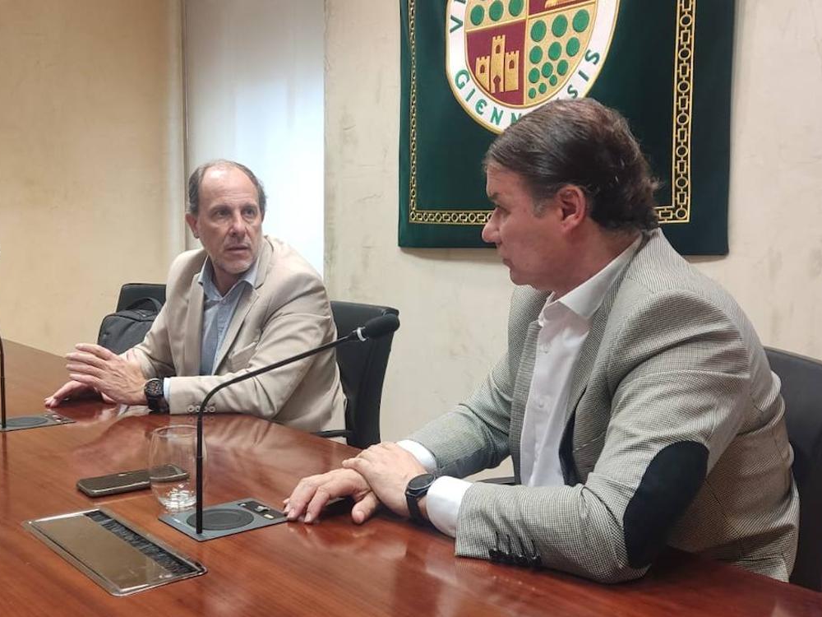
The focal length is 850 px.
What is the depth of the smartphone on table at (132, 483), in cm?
135.5
